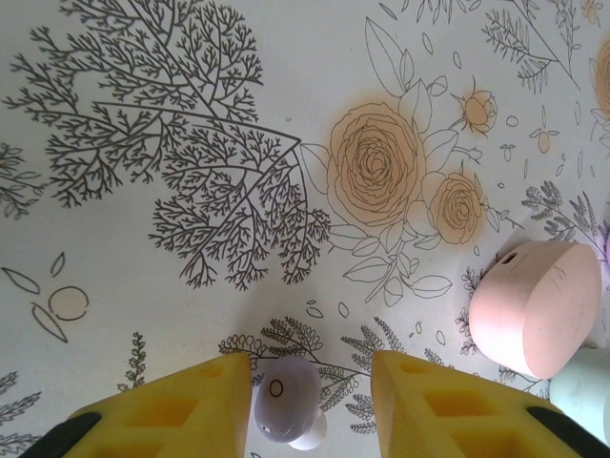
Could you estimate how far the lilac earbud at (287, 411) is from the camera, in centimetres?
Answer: It's about 9.3 centimetres away.
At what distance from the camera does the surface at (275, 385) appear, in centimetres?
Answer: 9.5 centimetres from the camera.
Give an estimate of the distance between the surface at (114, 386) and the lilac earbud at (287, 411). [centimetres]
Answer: Straight line: 4.1 centimetres.
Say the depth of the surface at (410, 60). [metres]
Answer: About 0.123 metres from the camera.
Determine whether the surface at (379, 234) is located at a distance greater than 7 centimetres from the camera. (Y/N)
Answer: Y
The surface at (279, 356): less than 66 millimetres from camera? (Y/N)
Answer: N
